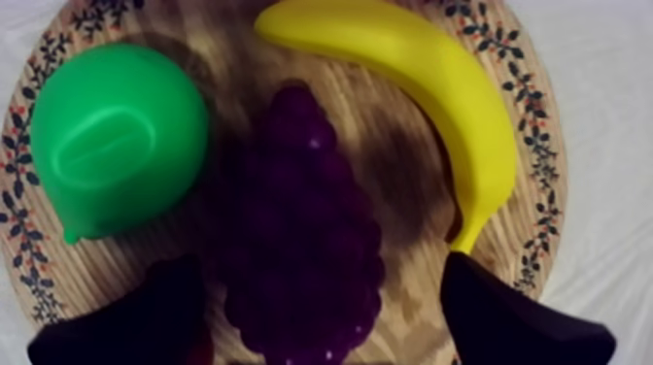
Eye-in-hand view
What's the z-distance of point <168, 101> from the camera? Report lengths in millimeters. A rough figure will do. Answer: about 102 mm
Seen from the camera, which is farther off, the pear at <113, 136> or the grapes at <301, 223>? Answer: the grapes
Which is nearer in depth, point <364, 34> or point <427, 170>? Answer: point <364, 34>
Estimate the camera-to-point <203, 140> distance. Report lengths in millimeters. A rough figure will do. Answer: about 121 mm
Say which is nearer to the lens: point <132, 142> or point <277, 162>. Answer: point <132, 142>
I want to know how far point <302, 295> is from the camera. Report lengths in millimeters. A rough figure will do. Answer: about 126 mm
